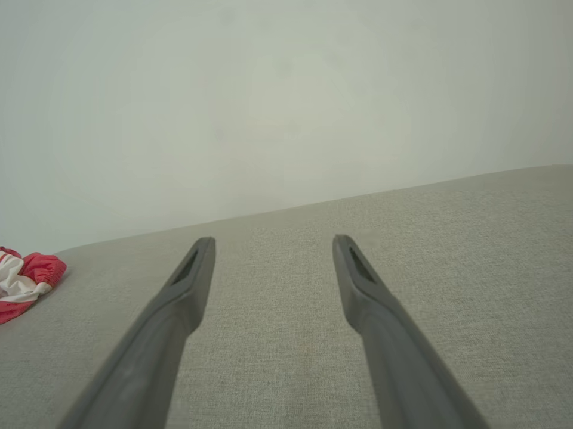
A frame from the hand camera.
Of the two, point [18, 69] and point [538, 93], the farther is point [18, 69].
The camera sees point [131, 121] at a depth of twenty-six inches.
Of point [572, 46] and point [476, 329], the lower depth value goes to point [476, 329].
